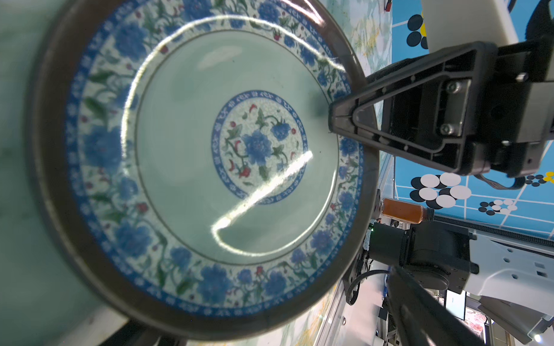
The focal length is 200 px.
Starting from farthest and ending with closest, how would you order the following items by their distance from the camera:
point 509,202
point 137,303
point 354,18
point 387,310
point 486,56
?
point 387,310 > point 509,202 > point 354,18 > point 486,56 > point 137,303

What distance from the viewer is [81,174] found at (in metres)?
0.07

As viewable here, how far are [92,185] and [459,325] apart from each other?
12.2 cm

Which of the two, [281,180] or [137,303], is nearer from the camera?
[137,303]

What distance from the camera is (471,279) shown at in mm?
252

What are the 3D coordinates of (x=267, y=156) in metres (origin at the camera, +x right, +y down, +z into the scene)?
(-0.005, -0.009, 0.113)

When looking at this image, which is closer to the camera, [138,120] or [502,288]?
[138,120]

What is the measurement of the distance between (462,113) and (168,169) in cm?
15.2

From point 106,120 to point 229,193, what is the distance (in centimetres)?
5.4

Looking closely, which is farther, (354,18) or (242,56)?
(354,18)

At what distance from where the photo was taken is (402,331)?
0.268 ft

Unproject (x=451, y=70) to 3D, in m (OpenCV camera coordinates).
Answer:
(0.098, -0.053, 0.104)

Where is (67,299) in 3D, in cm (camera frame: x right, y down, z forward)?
(-6.4, 3.6, 6.9)

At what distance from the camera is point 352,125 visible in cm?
11.9

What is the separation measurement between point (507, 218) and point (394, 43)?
1.762 ft

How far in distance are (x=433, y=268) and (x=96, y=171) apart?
0.38 meters

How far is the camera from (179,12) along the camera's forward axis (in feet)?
0.25

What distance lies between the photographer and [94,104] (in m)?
0.06

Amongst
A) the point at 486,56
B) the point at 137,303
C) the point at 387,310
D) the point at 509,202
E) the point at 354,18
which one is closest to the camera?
the point at 137,303

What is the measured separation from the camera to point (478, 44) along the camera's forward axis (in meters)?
0.10

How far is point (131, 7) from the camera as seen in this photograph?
0.07m

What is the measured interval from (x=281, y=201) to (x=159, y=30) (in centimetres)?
9.2

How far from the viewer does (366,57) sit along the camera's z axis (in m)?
0.28
